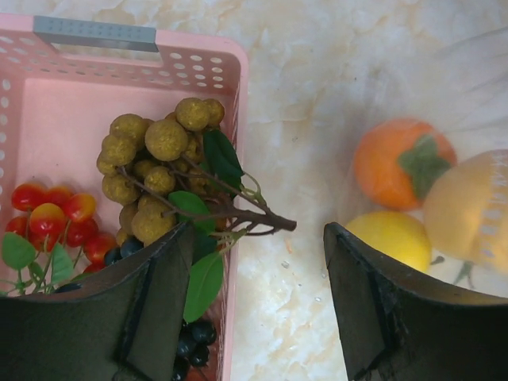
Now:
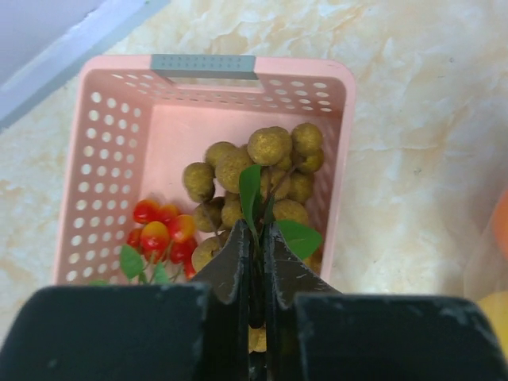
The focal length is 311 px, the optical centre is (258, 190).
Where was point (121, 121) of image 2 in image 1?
out of view
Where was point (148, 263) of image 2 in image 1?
[40, 252]
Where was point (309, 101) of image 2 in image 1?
[204, 77]
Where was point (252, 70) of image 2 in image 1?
[154, 41]
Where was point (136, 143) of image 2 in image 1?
[6, 120]
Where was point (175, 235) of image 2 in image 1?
[73, 215]
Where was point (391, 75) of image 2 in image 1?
[269, 60]
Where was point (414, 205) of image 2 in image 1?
[294, 166]
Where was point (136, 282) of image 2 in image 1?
[28, 276]
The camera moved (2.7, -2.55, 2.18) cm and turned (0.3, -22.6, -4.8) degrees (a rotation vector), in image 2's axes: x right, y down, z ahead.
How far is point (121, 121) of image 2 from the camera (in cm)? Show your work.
Match in image 1: out of view, so can't triangulate
Estimated depth ≈ 28.0 cm
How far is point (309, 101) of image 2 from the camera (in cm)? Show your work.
Match in image 1: (204, 77)
Lens distortion: small
With the camera's turn undone = (204, 77) rotated by (-0.3, 22.6, 4.8) degrees = (338, 78)
Parallax in x = 338 - 309 = 29 px
Pixels from centre = 338 - 258 = 80 px
Depth = (focal length · move right - pixels from centre · move ahead) / parallax = (311 · 2.7 - 80 · 2.18) / 29 = (839.7 - 174.4) / 29 = 665.3 / 29 = 22.9 cm
